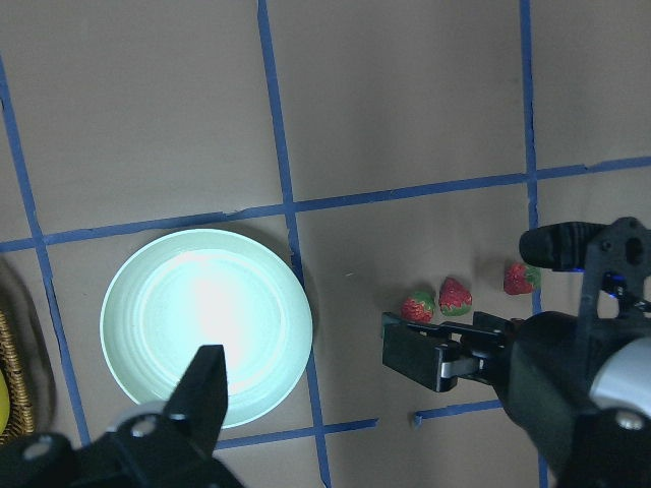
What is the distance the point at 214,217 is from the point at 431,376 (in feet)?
0.882

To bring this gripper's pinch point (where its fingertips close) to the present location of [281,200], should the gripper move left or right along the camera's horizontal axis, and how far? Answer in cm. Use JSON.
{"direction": "left", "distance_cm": 6.2}

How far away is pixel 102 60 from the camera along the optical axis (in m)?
0.425

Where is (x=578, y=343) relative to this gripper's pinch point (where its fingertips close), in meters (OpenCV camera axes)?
(0.111, 0.012, 0.078)

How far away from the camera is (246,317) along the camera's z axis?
46.8 centimetres

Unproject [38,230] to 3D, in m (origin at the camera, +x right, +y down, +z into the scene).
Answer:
(-0.280, -0.011, 0.448)

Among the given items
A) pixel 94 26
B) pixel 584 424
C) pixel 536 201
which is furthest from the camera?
pixel 536 201

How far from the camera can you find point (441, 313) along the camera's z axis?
487 millimetres

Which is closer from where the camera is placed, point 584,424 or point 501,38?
point 584,424

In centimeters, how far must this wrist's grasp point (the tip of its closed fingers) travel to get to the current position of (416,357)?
13.9

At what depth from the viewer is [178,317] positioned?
0.465m

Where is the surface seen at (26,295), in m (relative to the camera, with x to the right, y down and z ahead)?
(-0.297, 0.051, 0.459)

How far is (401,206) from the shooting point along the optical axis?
0.464 meters

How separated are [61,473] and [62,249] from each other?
0.418 meters

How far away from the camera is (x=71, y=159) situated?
43.8cm

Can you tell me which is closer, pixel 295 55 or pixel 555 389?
pixel 555 389

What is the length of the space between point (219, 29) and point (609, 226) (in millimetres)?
356

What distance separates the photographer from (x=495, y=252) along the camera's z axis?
0.479 m

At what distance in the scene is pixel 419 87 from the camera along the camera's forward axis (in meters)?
0.445

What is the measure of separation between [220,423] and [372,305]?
0.350m

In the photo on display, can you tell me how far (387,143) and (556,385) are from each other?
0.361 meters

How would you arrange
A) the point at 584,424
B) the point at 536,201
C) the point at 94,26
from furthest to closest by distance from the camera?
the point at 536,201
the point at 94,26
the point at 584,424

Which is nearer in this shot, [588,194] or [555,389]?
[555,389]

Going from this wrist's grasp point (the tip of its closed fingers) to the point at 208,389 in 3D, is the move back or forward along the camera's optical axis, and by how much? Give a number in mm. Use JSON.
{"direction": "back", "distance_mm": 36}

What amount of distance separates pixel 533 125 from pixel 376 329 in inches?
9.95

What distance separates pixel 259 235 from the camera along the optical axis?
46.1 centimetres

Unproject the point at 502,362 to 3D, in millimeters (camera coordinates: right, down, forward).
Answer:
(99, 70, 276)
